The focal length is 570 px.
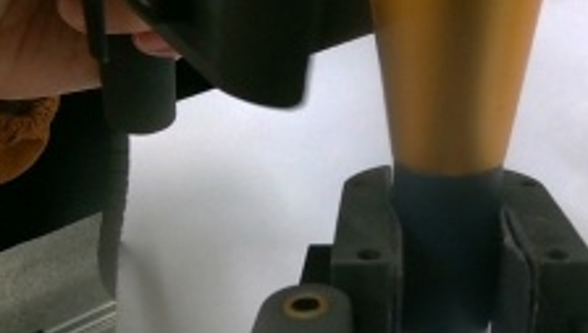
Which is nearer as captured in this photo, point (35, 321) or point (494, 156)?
point (494, 156)

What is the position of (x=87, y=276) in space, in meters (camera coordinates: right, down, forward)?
(-0.483, 0.265, 1.451)

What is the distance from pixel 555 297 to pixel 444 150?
23 millimetres

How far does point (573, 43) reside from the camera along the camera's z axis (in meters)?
0.369

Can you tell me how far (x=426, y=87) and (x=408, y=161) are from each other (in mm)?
11

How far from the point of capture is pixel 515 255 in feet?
0.232

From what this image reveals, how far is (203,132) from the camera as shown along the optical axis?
0.430m

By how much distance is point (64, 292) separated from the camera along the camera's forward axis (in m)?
1.433

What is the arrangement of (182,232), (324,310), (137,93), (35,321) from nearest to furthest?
1. (324,310)
2. (137,93)
3. (182,232)
4. (35,321)

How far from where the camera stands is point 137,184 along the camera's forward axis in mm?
396

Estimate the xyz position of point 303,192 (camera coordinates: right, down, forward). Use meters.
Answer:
(0.006, 0.015, 0.325)

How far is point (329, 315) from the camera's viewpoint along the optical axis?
6.3 cm

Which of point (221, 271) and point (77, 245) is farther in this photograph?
point (77, 245)

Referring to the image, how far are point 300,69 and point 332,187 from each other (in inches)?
9.39

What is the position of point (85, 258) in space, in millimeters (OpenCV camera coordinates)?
(-512, 232, 1521)

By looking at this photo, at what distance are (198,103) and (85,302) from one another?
1.031 meters

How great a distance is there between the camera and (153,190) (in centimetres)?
38.2

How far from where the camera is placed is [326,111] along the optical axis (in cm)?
39.9

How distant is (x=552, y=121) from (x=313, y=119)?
15.9 centimetres

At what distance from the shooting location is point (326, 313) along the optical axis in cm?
6.3

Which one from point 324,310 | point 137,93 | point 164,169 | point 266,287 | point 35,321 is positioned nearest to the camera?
point 324,310

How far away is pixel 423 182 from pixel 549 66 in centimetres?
32.5

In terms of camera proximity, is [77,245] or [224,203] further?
[77,245]
